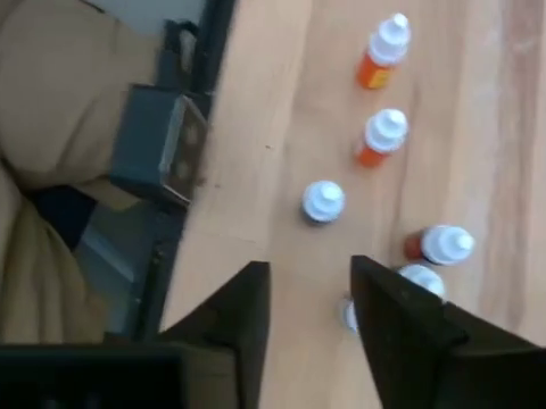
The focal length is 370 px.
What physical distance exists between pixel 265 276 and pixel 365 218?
122 mm

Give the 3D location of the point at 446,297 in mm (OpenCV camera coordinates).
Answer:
(91, 49, 193)

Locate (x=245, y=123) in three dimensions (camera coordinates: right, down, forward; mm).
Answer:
(-16, -46, 209)

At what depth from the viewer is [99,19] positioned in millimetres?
228

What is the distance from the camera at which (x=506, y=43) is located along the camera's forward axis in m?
0.219

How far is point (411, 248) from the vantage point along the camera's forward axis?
189mm

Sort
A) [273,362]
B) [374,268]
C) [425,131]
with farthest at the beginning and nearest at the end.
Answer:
[425,131] → [273,362] → [374,268]

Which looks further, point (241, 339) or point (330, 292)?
point (330, 292)

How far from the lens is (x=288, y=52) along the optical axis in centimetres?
21.7

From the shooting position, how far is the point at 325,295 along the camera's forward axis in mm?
193

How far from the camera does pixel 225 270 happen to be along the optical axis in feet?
0.639

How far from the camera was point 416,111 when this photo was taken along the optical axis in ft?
0.692

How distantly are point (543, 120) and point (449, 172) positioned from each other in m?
0.065

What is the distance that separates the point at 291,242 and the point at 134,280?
8.6cm

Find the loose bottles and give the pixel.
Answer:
(350, 315)

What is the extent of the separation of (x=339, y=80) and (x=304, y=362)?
15.7 cm

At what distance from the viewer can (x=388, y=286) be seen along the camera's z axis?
0.080 meters
